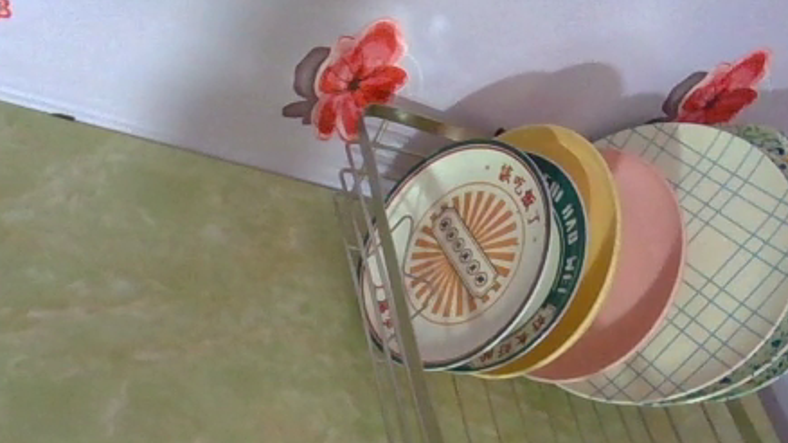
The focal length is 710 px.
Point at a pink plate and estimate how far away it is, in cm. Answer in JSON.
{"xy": [646, 278], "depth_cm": 54.3}
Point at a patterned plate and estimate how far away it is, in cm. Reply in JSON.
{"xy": [738, 202], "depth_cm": 56.7}
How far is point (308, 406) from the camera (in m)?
0.512
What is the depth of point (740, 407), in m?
0.599
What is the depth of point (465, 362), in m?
0.490
